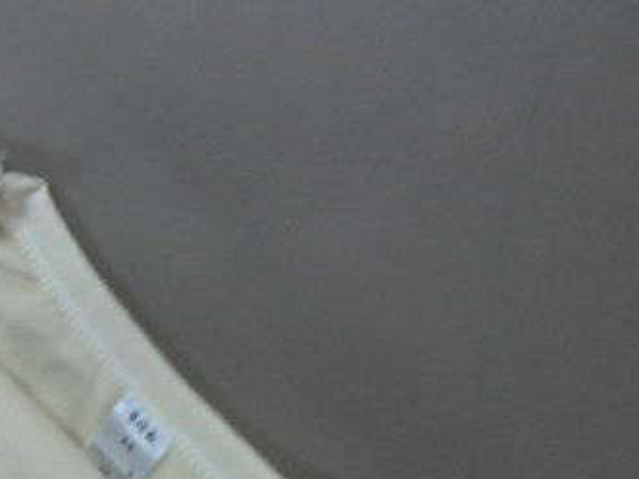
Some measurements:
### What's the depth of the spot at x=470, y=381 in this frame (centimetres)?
22.7

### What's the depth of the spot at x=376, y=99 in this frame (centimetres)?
23.5

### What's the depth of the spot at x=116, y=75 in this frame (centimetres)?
26.0

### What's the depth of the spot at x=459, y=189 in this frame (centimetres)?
22.8

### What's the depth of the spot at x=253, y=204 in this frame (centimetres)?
24.6

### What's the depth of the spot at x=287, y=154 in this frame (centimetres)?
24.3

